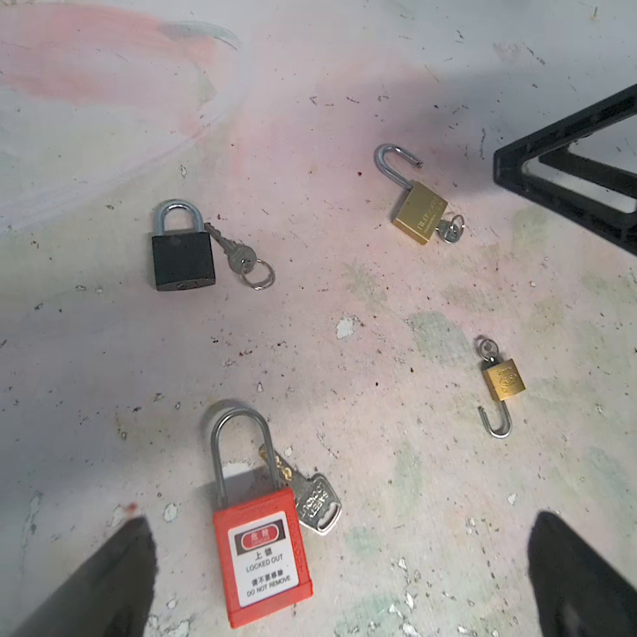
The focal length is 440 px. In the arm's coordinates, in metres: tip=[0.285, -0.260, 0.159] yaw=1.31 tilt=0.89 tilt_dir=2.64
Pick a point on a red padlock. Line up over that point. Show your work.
Red padlock: at (257, 526)
Going straight down, the gripper lands at: (255, 502)
Error right in the picture ≈ 0.002 m
Error up in the picture ≈ -0.010 m
Picture right, in the arm's axes = (cos(yaw), sin(yaw)) = (cos(1.31), sin(1.31)) = (0.258, 0.966)
Picture up, in the arm's axes = (-sin(yaw), cos(yaw)) = (-0.966, 0.258)
Move = error right × picture right + error up × picture up = 0.002 × (0.258, 0.966) + (-0.010) × (-0.966, 0.258) = (0.010, -0.001) m
Target = tip + move = (0.285, -0.260) + (0.010, -0.001) = (0.295, -0.261) m
Length of the move = √(0.010² + (-0.001)²) = 0.010 m
Lined up before moving (within 0.02 m)? 0.010 < 0.02, so yes
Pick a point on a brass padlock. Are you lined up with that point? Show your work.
Brass padlock: at (417, 216)
Going straight down, the gripper lands at: (255, 502)
Error right in the picture ≈ 0.101 m
Error up in the picture ≈ 0.164 m
Picture right, in the arm's axes = (cos(yaw), sin(yaw)) = (cos(1.31), sin(1.31)) = (0.258, 0.966)
Picture up, in the arm's axes = (-sin(yaw), cos(yaw)) = (-0.966, 0.258)
Move = error right × picture right + error up × picture up = 0.101 × (0.258, 0.966) + 0.164 × (-0.966, 0.258) = (-0.132, 0.140) m
Target = tip + move = (0.285, -0.260) + (-0.132, 0.140) = (0.153, -0.120) m
Length of the move = √((-0.132)² + 0.140²) = 0.192 m
Lined up (within 0.02 m)? 0.192 ≥ 0.02, so no
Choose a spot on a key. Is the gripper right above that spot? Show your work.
Key: at (317, 502)
Going straight down, the gripper lands at: (255, 502)
Error right in the picture ≈ 0.035 m
Error up in the picture ≈ -0.002 m
Picture right, in the arm's axes = (cos(yaw), sin(yaw)) = (cos(1.31), sin(1.31)) = (0.258, 0.966)
Picture up, in the arm's axes = (-sin(yaw), cos(yaw)) = (-0.966, 0.258)
Move = error right × picture right + error up × picture up = 0.035 × (0.258, 0.966) + (-0.002) × (-0.966, 0.258) = (0.011, 0.033) m
Target = tip + move = (0.285, -0.260) + (0.011, 0.033) = (0.296, -0.227) m
Length of the move = √(0.011² + 0.033²) = 0.035 m
Lined up (within 0.02 m)? 0.035 ≥ 0.02, so no
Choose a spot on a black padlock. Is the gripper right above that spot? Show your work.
Black padlock: at (182, 249)
Going straight down, the gripper lands at: (255, 502)
Error right in the picture ≈ -0.048 m
Error up in the picture ≈ 0.122 m
Picture right, in the arm's axes = (cos(yaw), sin(yaw)) = (cos(1.31), sin(1.31)) = (0.258, 0.966)
Picture up, in the arm's axes = (-sin(yaw), cos(yaw)) = (-0.966, 0.258)
Move = error right × picture right + error up × picture up = -0.048 × (0.258, 0.966) + 0.122 × (-0.966, 0.258) = (-0.130, -0.015) m
Target = tip + move = (0.285, -0.260) + (-0.130, -0.015) = (0.155, -0.275) m
Length of the move = √((-0.130)² + (-0.015)²) = 0.131 m
Lined up (within 0.02 m)? 0.131 ≥ 0.02, so no
